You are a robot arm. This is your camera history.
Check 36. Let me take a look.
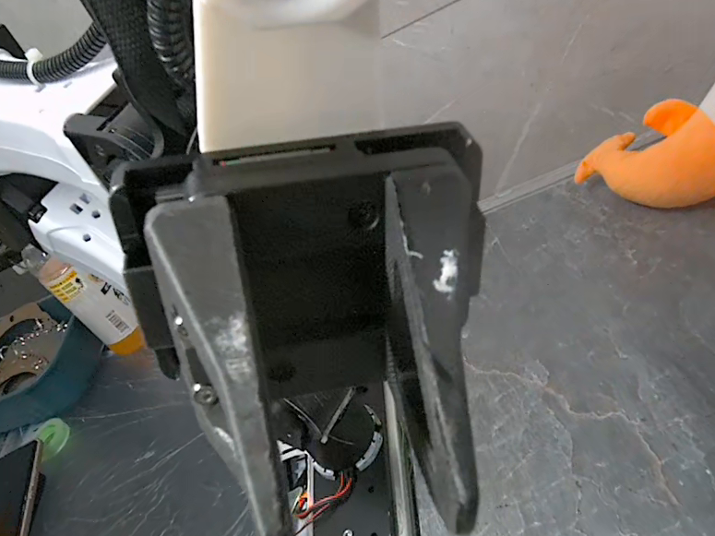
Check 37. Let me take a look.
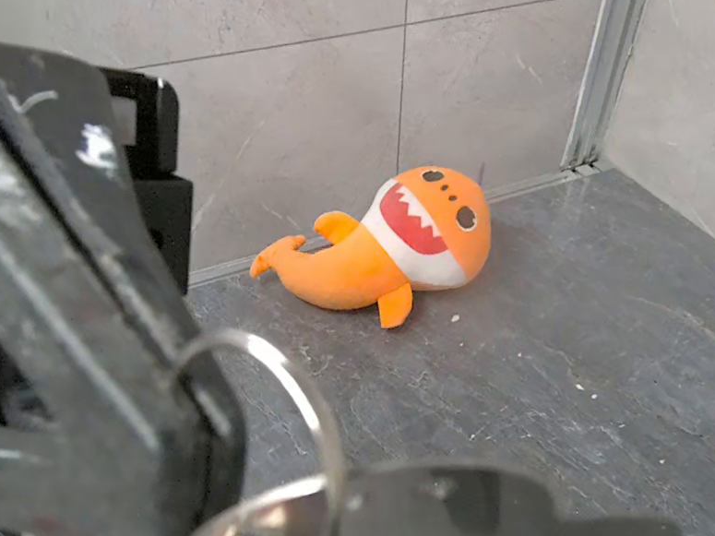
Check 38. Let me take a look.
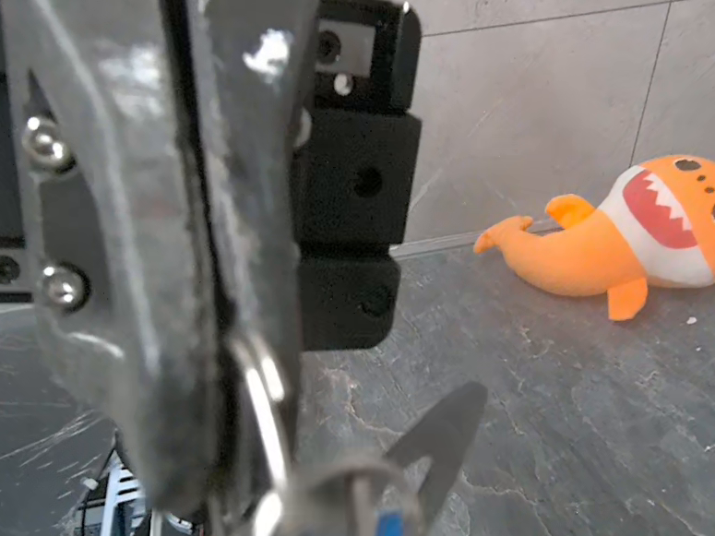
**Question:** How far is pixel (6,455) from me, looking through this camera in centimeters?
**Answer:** The photo places pixel (6,455) at a depth of 50 cm.

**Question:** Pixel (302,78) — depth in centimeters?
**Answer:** As far as I can tell, pixel (302,78) is 9 cm from the camera.

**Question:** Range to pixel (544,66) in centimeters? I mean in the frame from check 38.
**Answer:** From the lens, pixel (544,66) is about 66 cm away.

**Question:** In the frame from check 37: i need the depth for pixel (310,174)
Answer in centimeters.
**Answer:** From where the picture was taken, pixel (310,174) is about 73 cm away.

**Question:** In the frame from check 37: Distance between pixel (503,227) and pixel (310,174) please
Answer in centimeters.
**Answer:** Straight-line distance, pixel (503,227) to pixel (310,174): 23 cm.

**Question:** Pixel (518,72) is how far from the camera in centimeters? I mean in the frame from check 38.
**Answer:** Pixel (518,72) sits 66 cm from the camera.

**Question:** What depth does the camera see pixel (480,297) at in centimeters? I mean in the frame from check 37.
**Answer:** The camera's distance to pixel (480,297) comes out to 62 cm.

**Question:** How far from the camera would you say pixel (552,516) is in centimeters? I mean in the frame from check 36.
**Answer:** The camera is separated from pixel (552,516) by 43 cm.

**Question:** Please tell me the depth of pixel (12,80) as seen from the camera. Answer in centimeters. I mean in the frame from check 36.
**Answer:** Pixel (12,80) appears at a camera distance of 40 cm.

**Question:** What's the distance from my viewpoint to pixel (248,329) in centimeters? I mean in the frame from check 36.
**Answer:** The photo places pixel (248,329) at a depth of 13 cm.

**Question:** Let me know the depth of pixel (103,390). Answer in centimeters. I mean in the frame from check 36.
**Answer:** The camera is separated from pixel (103,390) by 77 cm.

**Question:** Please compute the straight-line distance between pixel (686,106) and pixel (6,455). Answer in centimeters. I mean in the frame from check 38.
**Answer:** The direct distance between pixel (686,106) and pixel (6,455) works out to 75 cm.

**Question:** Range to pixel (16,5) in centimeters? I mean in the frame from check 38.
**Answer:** The distance from the camera to pixel (16,5) is 9 cm.

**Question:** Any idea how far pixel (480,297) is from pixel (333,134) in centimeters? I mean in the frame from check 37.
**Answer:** In the real scene, pixel (480,297) and pixel (333,134) are separated by 24 cm, point to point.

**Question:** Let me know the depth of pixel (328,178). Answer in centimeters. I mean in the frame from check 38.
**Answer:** Measured from the camera, pixel (328,178) is 13 cm away.

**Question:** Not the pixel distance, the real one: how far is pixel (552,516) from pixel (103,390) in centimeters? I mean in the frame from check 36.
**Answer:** Going straight from pixel (552,516) to pixel (103,390) covers 57 cm.

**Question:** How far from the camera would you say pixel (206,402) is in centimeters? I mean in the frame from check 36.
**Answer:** The camera is separated from pixel (206,402) by 17 cm.

